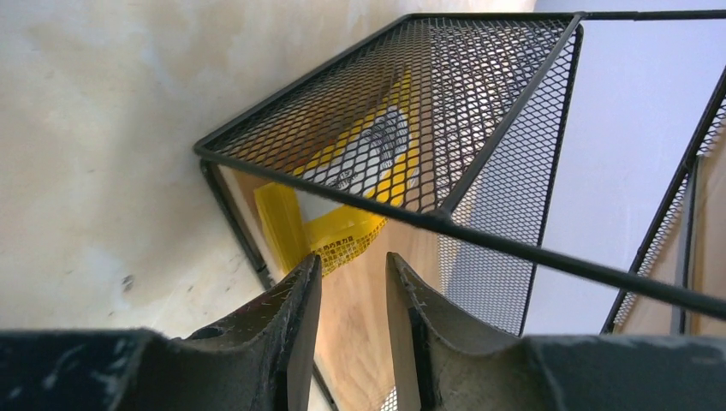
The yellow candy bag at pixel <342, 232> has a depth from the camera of 17.0 cm.
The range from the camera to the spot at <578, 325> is 43.2 cm.
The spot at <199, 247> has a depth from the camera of 14.8 cm.
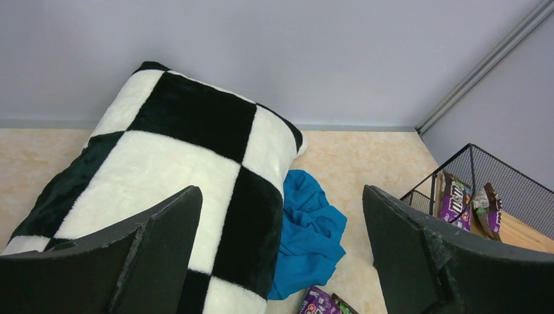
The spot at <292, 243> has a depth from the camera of 49.8 cm.
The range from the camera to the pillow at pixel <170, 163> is 34.4 cm.
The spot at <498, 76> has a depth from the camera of 74.6 cm.
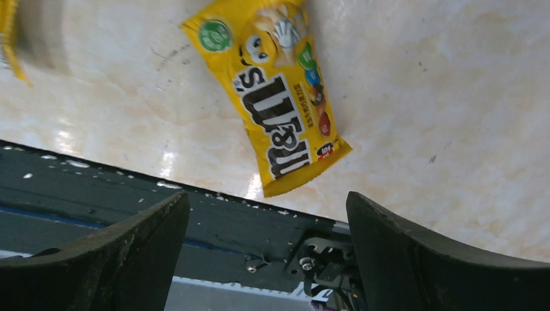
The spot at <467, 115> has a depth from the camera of 19.2 cm.
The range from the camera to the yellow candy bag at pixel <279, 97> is 15.1 cm.
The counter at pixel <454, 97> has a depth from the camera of 18.4 cm.
